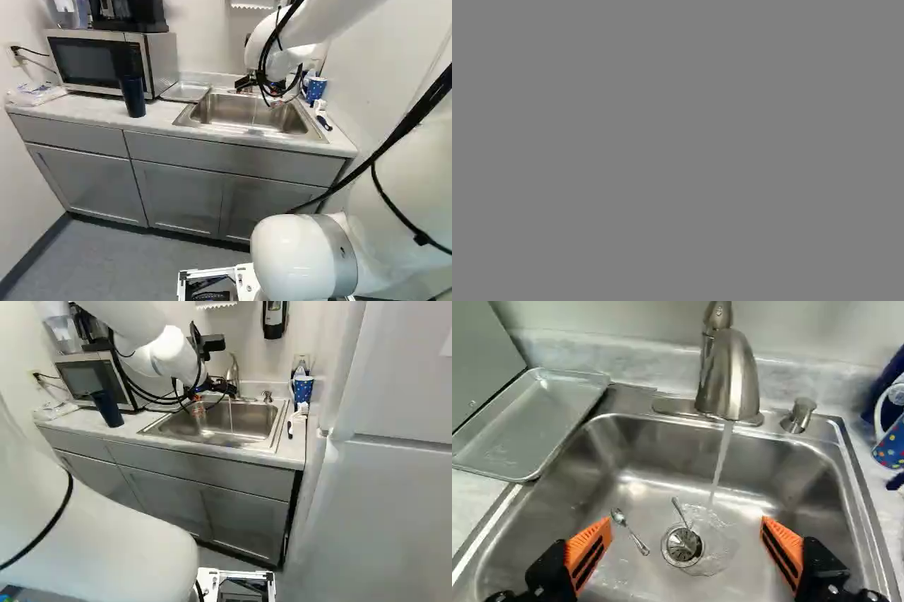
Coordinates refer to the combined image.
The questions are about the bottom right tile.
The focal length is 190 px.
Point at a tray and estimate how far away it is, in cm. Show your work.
Position in the image: (530, 430)
Edges: (477, 473), (583, 372)
Size in pixels = sqrt((583 - 477)**2 + (473 - 372)**2) = 146 px
Actual size ~ 32.2 cm
Distance from the camera = focal length * actual size / size in pixels = 190 * 32.2 / 146 = 41.9 cm
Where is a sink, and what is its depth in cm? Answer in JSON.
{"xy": [566, 494], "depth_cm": 40.1}
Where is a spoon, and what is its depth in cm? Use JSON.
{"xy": [618, 517], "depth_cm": 51.2}
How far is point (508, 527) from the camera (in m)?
0.30
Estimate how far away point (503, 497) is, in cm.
31.6
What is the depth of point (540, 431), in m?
0.40
